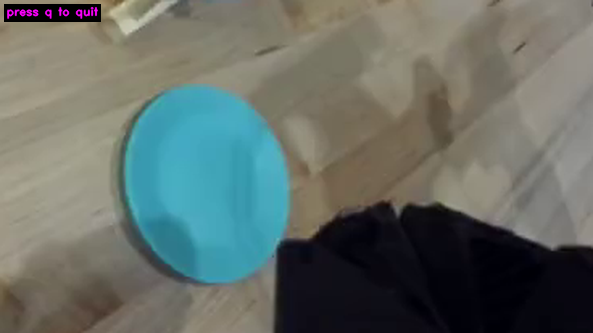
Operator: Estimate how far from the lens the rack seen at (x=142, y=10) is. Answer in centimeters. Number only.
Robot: 30.3
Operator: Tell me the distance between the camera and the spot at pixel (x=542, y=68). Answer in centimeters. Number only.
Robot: 72.5
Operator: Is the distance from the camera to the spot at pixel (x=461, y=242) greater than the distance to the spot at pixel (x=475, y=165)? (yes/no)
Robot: No.
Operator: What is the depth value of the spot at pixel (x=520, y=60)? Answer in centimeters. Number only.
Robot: 68.8
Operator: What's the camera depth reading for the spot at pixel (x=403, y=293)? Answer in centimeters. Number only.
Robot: 14.9
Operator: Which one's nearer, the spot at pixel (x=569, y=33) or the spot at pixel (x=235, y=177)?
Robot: spot at pixel (x=235, y=177)
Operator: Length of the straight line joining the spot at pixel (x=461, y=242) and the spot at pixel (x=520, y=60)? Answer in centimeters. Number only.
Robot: 57.9
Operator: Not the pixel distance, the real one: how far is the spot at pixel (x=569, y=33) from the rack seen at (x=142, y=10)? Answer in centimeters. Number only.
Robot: 68.8
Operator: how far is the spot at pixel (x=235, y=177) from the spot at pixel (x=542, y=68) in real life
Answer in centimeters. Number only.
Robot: 51.6
